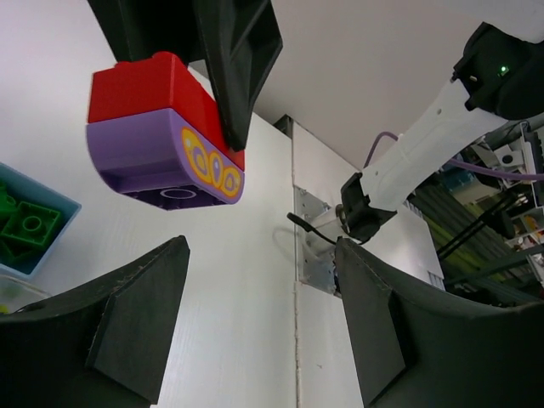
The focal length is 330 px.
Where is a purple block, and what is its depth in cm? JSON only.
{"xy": [154, 159], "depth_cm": 10.3}
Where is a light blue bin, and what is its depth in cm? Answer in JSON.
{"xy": [25, 189], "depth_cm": 27.5}
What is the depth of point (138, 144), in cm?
10.2
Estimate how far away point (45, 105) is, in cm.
38.6
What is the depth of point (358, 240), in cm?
55.1
